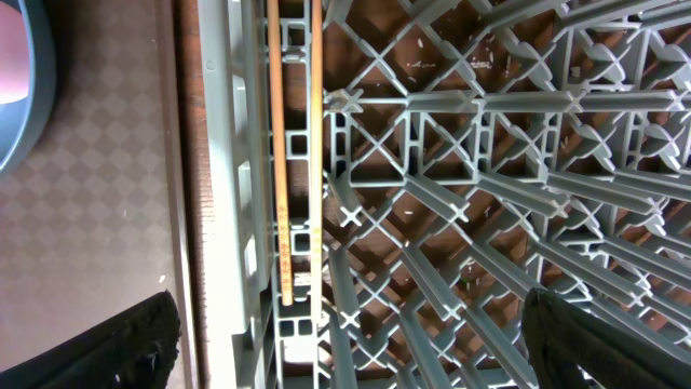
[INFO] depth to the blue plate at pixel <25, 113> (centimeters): 17.5
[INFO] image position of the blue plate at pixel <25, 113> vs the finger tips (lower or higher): higher
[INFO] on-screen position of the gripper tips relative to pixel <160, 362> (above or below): above
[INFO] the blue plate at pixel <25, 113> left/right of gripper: left
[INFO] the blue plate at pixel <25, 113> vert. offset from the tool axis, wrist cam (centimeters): 3.5 up
